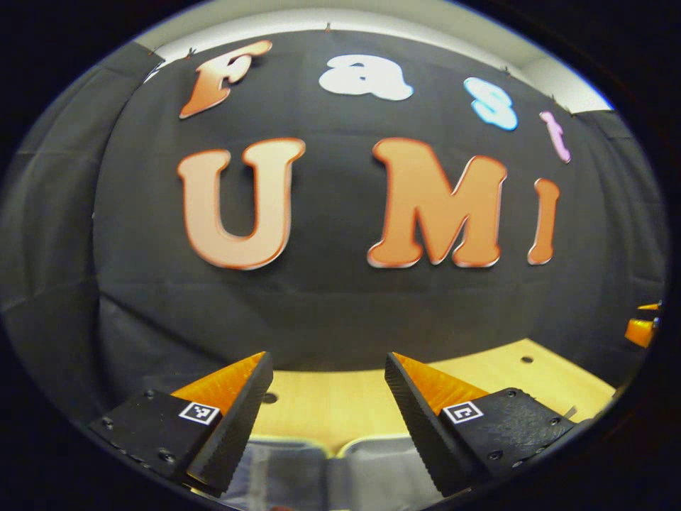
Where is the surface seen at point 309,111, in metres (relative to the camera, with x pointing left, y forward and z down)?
(0.067, 0.431, -0.388)

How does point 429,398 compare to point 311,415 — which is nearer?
point 429,398

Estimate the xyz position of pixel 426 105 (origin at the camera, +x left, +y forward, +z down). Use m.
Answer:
(-0.223, 0.422, -0.428)

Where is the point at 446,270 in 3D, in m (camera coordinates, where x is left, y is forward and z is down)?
(-0.273, 0.537, 0.041)

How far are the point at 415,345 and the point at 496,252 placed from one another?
388 mm

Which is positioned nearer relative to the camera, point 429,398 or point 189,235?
point 429,398

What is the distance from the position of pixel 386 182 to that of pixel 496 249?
374mm

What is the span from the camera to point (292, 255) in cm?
51.1

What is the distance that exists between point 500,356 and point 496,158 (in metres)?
0.77

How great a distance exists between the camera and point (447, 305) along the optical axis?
566mm

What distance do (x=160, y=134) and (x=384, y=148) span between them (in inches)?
25.06

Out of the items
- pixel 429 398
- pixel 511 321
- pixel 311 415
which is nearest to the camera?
pixel 429 398

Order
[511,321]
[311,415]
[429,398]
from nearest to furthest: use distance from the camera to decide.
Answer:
1. [429,398]
2. [311,415]
3. [511,321]

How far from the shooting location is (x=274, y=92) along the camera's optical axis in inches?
16.23

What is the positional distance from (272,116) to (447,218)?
50.1 cm

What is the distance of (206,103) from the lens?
392 millimetres

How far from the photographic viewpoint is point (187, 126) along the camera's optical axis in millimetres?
411

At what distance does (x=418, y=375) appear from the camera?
0.367 ft

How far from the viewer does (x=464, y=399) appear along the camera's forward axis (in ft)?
0.25

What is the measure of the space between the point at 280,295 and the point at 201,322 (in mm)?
273

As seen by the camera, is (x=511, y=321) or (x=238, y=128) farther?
(x=511, y=321)

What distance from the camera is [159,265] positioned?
49.1cm

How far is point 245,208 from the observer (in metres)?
0.48
